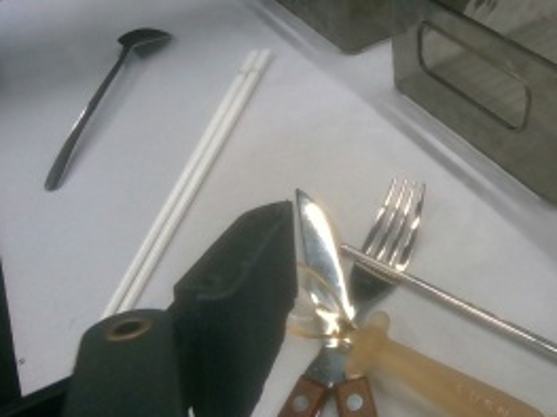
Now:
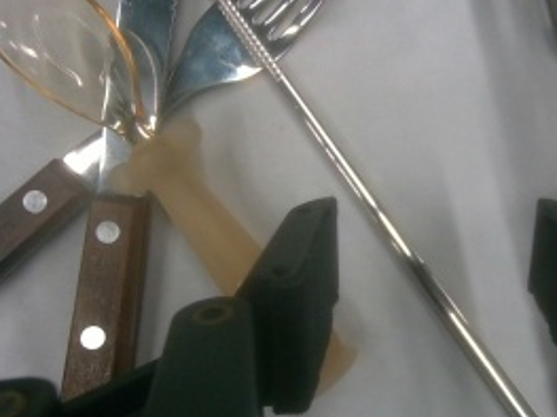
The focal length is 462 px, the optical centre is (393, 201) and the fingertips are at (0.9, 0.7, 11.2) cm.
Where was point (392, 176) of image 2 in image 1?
[501, 305]
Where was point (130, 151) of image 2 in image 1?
[347, 348]
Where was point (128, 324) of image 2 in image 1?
out of view
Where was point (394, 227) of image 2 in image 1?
[518, 329]
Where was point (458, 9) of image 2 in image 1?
[486, 211]
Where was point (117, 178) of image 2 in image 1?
[347, 366]
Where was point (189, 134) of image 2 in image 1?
[383, 318]
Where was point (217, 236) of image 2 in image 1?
[423, 379]
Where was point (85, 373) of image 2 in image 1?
out of view
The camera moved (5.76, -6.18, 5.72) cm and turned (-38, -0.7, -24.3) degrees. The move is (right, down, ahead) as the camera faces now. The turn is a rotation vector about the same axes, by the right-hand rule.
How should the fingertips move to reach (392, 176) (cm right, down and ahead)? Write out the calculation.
Match in image 1: (501, 305)
Lens distortion: small
Without the rotation = (501, 305) rotated by (38, 0.7, 24.3) degrees = (525, 34)
Shift in y = 34 - 176 = -142 px
Pixels from centre = 34 - 201 = -167 px
Depth = (focal length * move down - pixels from centre * move ahead) / shift = (462 * (-6.18) - (-167) * 5.72) / (-142) = (-2855.16 - (-955.24)) / (-142) = -1899.92 / (-142) = 13.4 cm
Right of the camera = (x - centre x) * depth / focal length = (392 - 393) * 13.4 / 462 = 0.0 cm
Down from the camera = (y - centre y) * depth / focal length = (176 - 201) * 13.4 / 462 = -0.7 cm
Offset = (right, down, depth) - fingertips = (0.0, -0.7, 13.4) - (0.9, 0.7, 11.2) = (-0.9, -1.4, 2.2) cm
If I closed now, would that point be between the fingertips? no
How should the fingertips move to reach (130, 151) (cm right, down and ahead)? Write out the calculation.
Match in image 1: (347, 348)
Lens distortion: small
Without the rotation = (347, 348) rotated by (38, 0.7, 24.3) degrees = (361, 7)
Shift in x = 361 - 130 = 231 px
Pixels from centre = 361 - 393 = -32 px
Depth = (focal length * move right - pixels from centre * move ahead) / shift = (462 * 5.76 - (-32) * 5.72) / 231 = (2661.12 - (-183.04)) / 231 = 2844.16 / 231 = 12.3 cm
Right of the camera = (x - centre x) * depth / focal length = (130 - 393) * 12.3 / 462 = -7.0 cm
Down from the camera = (y - centre y) * depth / focal length = (151 - 201) * 12.3 / 462 = -1.3 cm
Offset = (right, down, depth) - fingertips = (-7.0, -1.3, 12.3) - (0.9, 0.7, 11.2) = (-7.9, -2.0, 1.1) cm
If I closed now, would that point be between the fingertips? no
